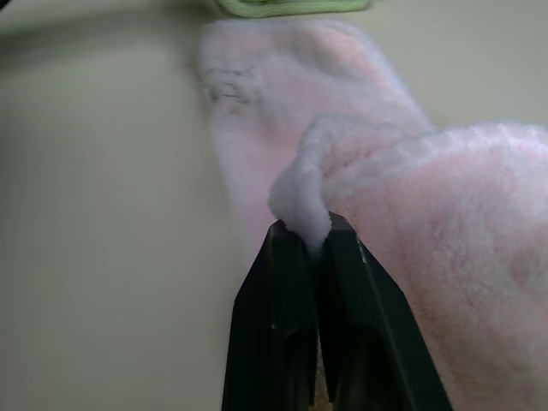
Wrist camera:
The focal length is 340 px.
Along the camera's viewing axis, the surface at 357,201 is 10 cm out.
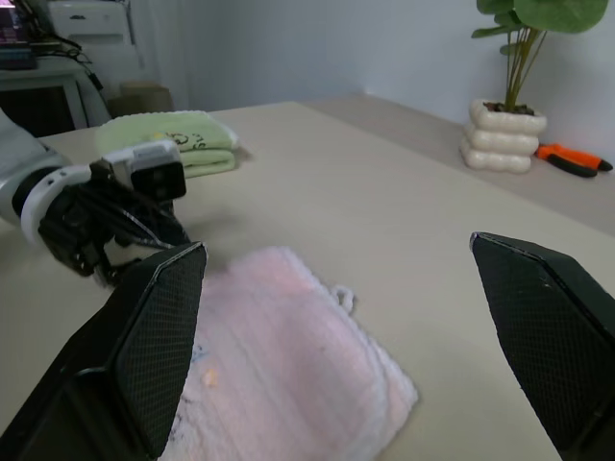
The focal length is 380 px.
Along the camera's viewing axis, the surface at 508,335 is 8 cm out.
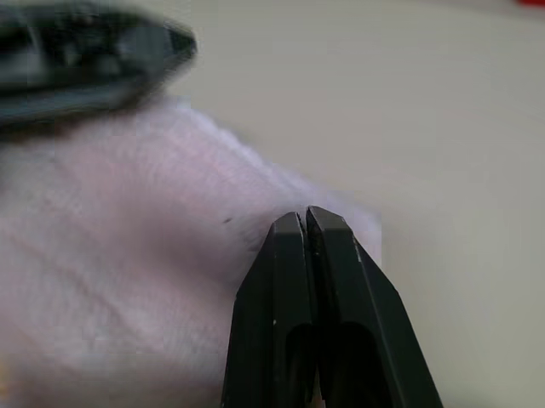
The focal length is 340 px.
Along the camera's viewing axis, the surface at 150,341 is 8 cm out.
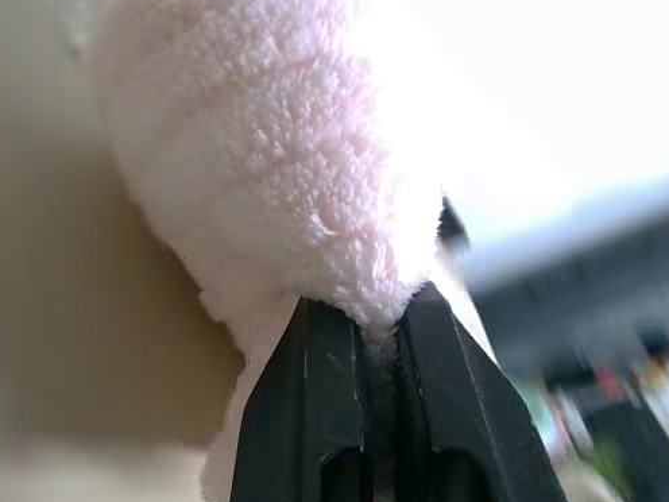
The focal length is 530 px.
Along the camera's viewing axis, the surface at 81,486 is 11 cm out.
